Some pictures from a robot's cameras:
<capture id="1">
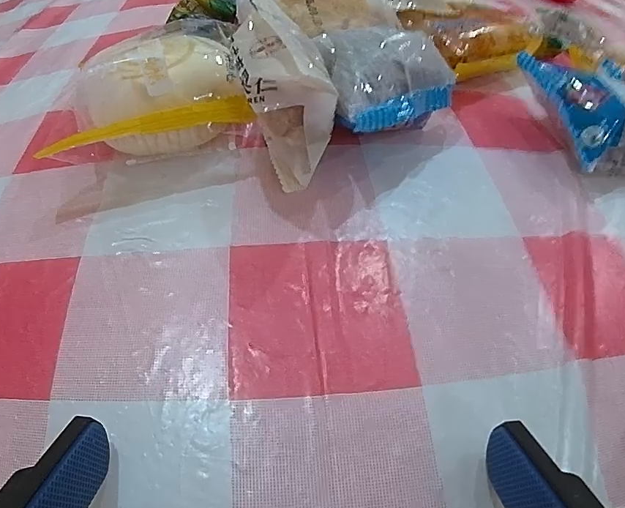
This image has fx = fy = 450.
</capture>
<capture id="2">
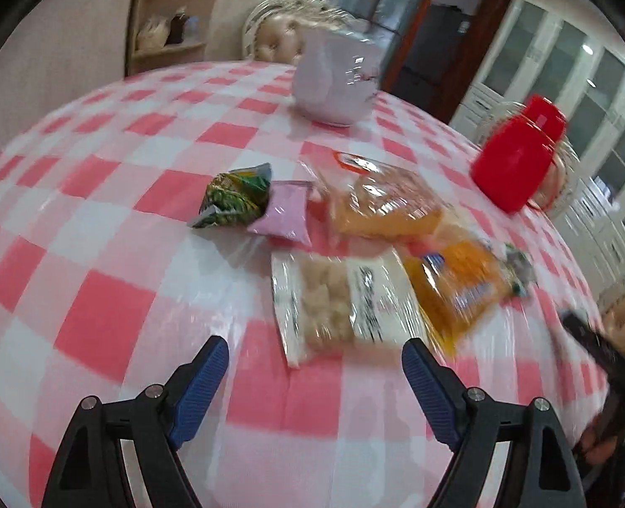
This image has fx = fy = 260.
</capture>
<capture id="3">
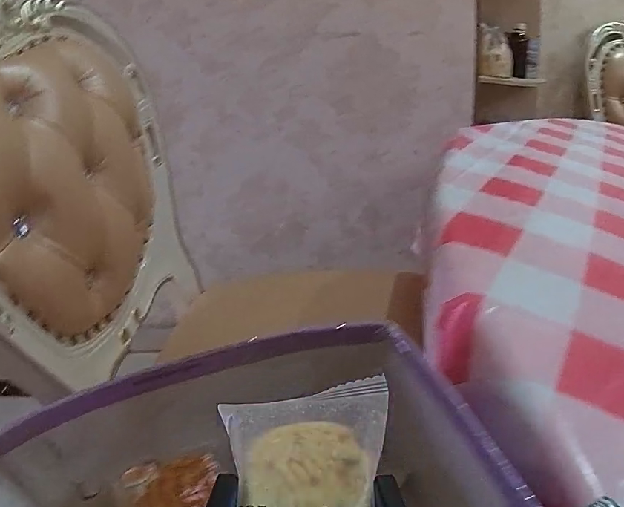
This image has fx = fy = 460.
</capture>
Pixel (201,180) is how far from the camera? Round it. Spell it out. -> Forty-four inches.
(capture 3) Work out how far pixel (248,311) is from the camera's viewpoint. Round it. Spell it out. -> Twenty-eight inches.
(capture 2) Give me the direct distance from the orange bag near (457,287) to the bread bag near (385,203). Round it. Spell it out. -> Three inches.
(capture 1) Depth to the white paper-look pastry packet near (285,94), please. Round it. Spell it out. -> Six inches.
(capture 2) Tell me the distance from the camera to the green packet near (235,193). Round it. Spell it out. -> Six inches.
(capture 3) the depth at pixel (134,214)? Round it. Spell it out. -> Twenty-four inches.
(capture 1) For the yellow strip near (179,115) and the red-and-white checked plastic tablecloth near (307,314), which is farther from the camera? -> The yellow strip.
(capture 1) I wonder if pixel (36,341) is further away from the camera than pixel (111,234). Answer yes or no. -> No.
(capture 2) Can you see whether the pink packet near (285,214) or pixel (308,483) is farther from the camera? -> The pink packet near (285,214).
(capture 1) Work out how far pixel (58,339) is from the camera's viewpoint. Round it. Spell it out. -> Five inches.
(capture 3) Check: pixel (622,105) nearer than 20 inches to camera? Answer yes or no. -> No.
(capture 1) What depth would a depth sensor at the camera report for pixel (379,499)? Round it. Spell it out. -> Four inches.
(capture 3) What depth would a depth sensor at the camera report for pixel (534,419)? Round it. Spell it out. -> Seven inches.
